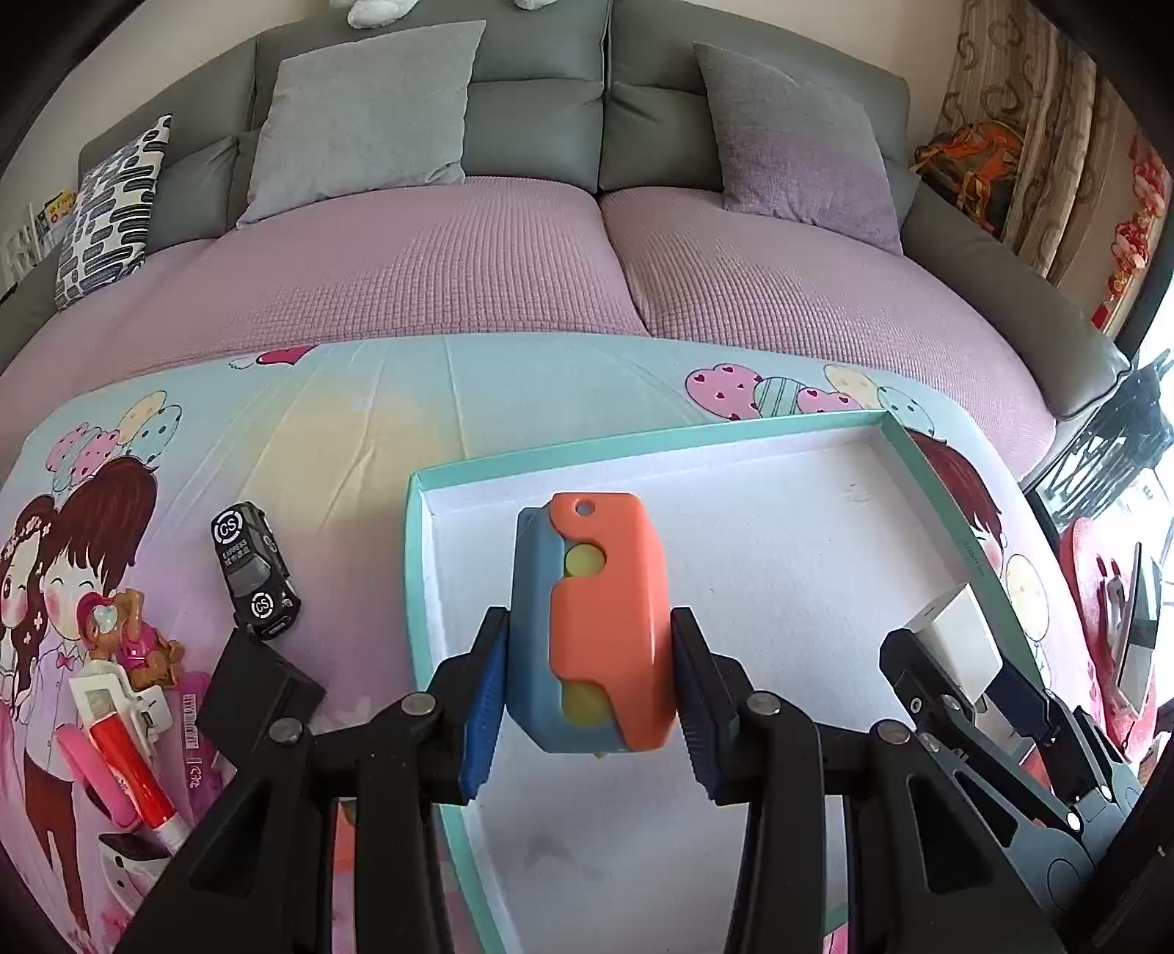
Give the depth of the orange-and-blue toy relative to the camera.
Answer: 9.7 cm.
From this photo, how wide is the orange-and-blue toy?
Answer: 3.9 cm.
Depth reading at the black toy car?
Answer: 15.9 cm.
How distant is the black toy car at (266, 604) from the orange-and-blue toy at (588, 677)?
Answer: 15.3 cm.
